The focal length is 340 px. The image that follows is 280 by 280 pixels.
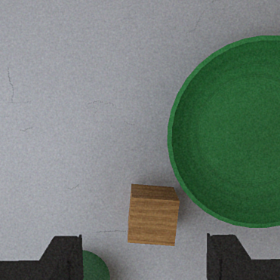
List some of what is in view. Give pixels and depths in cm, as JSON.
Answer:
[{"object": "cube", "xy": [152, 215], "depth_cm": 22.8}, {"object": "bowl", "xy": [263, 131], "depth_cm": 25.0}]

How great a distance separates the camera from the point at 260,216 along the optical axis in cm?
23.9

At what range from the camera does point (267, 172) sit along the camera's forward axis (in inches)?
10.04

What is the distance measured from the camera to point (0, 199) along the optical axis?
0.256 meters

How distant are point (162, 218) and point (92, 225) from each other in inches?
2.46

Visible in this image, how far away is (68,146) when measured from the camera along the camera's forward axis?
25.2 cm

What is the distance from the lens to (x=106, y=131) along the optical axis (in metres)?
0.251

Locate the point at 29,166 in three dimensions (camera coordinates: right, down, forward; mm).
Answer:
(-82, 20, 253)

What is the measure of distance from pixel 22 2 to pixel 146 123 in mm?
120

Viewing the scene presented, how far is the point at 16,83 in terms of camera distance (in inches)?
9.59

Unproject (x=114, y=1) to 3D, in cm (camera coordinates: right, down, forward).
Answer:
(-1.7, -9.6, 23.7)

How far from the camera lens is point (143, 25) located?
0.788 ft

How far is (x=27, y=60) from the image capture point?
0.792ft
